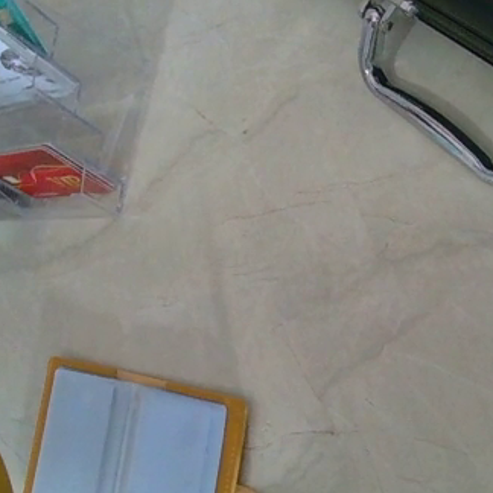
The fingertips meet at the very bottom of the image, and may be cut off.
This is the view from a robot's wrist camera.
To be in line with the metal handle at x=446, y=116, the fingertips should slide 66 mm to the right.
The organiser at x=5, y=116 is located 371 mm from the end effector's fingertips.
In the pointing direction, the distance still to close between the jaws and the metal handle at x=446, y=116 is 202 mm.
